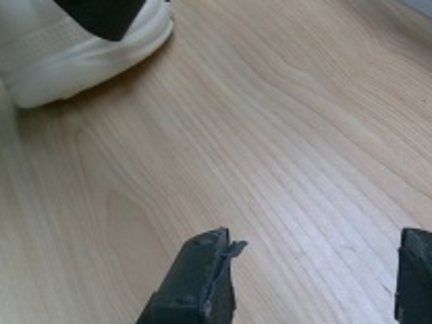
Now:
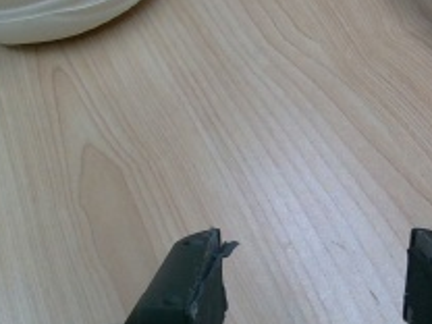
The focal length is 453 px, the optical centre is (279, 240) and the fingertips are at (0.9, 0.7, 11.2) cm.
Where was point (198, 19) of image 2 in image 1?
[197, 69]
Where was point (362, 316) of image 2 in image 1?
[378, 310]
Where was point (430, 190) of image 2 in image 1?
[428, 186]
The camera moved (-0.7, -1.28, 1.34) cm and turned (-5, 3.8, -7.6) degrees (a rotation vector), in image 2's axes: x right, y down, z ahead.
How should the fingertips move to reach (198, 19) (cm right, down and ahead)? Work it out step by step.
Match in image 1: (197, 69)
Lens distortion: small
With the camera's turn undone = (197, 69) rotated by (5, -3.8, 7.6) degrees = (189, 8)
Disparity in y = 8 - 19 = -11 px
Pixels from centre = 8 - 240 = -232 px
Depth = (focal length * move down - pixels from centre * move ahead) / disparity = (453 * (-1.28) - (-232) * 1.34) / (-11) = (-579.84 - (-310.88)) / (-11) = -268.96 / (-11) = 24.5 cm
Right of the camera = (x - centre x) * depth / focal length = (198 - 279) * 24.5 / 453 = -4.4 cm
Down from the camera = (y - centre y) * depth / focal length = (19 - 240) * 24.5 / 453 = -12.0 cm
Offset = (right, down, depth) - fingertips = (-4.4, -12.0, 24.5) - (0.9, 0.7, 11.2) = (-5.3, -12.7, 13.3) cm
Between the fingers? no
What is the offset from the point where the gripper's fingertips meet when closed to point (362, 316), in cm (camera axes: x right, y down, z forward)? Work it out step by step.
Match in image 1: (378, 310)
Lens distortion: small
With the camera's turn undone = (378, 310) rotated by (5, -3.8, 7.6) degrees = (339, 280)
Disparity in y = 280 - 316 = -36 px
Pixels from centre = 280 - 240 = 40 px
Depth = (focal length * move down - pixels from centre * move ahead) / disparity = (453 * (-1.28) - 40 * 1.34) / (-36) = (-579.84 - 53.6) / (-36) = -633.44 / (-36) = 17.6 cm
Right of the camera = (x - centre x) * depth / focal length = (362 - 279) * 17.6 / 453 = 3.2 cm
Down from the camera = (y - centre y) * depth / focal length = (316 - 240) * 17.6 / 453 = 3.0 cm
Offset = (right, down, depth) - fingertips = (3.2, 3.0, 17.6) - (0.9, 0.7, 11.2) = (2.3, 2.3, 6.4) cm
Between the fingers? no
